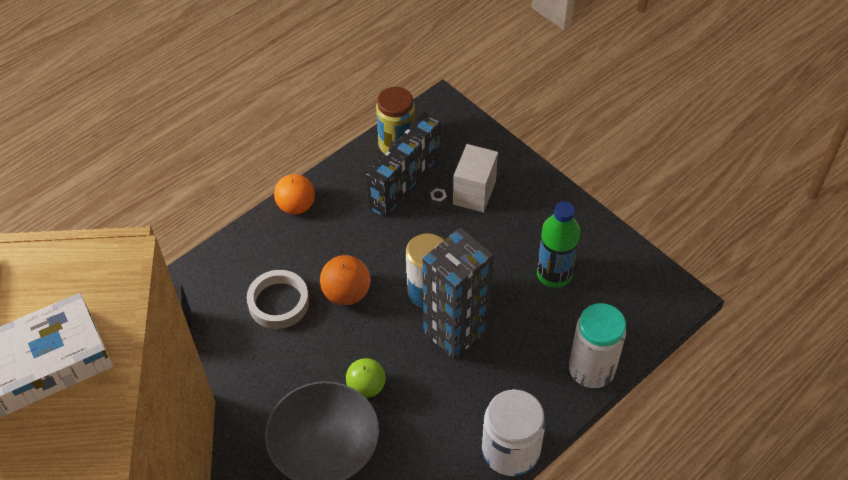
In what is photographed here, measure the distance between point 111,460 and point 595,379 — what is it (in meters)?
0.77

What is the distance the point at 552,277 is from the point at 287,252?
441 millimetres

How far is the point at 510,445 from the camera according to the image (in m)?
1.52

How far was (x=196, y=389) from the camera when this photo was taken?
153.0 cm

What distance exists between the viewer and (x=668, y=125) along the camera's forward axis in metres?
3.20

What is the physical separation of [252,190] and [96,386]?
1905mm

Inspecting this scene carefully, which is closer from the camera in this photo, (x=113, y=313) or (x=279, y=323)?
(x=113, y=313)

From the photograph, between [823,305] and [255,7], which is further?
[255,7]

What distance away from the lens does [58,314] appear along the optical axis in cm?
121.3

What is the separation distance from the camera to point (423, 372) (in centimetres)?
170.1

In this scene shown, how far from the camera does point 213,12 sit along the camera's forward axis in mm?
3499

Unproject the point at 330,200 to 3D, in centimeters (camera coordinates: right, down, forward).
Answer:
(-16.1, -6.8, 189.7)

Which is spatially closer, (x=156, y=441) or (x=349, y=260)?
(x=156, y=441)

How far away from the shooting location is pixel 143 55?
339.1 cm

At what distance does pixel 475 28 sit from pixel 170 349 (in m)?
2.27

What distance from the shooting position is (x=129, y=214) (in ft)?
9.96

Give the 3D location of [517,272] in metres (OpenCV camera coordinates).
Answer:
(0.153, 0.053, 1.807)
